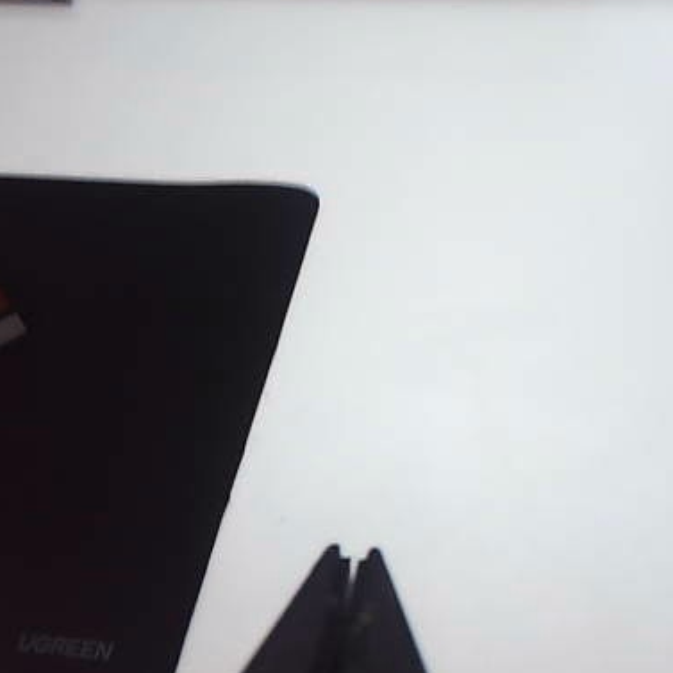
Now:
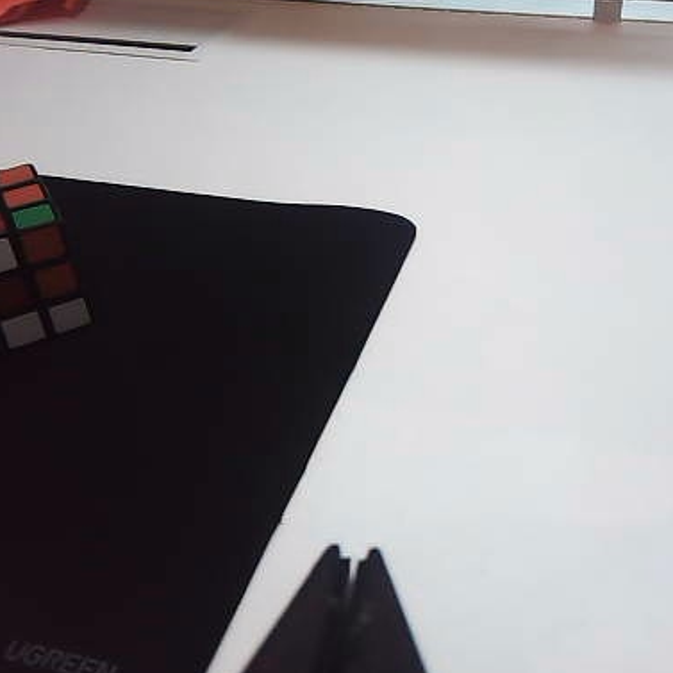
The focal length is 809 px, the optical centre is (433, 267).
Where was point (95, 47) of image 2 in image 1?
out of view
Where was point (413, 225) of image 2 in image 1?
[315, 196]
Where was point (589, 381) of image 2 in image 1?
[482, 341]
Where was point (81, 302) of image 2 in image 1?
[15, 316]
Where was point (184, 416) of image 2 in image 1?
[130, 418]
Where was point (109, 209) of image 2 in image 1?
[21, 206]
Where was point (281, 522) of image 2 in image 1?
[228, 505]
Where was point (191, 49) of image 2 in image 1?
[68, 1]
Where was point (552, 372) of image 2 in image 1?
[450, 336]
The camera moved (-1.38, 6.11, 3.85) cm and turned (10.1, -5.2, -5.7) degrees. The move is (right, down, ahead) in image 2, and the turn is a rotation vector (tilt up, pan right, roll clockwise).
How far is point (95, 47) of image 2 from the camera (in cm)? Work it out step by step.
Match in image 1: out of view, so can't triangulate
Depth ≈ 67.1 cm
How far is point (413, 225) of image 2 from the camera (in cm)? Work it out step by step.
Match in image 1: (315, 196)
Lens distortion: small
With the camera's turn undone = (315, 196) rotated by (-10.1, 5.2, 5.7) degrees = (390, 331)
Parallax in y = 331 − 225 = 106 px
Pixels from centre = 331 − 267 = 64 px
Depth = (focal length × move down − pixels from centre × move ahead) / parallax = (809 × 6.11 − 64 × 3.85) / 106 = (4942.99 − 246.4) / 106 = 4696.59 / 106 = 44.3 cm
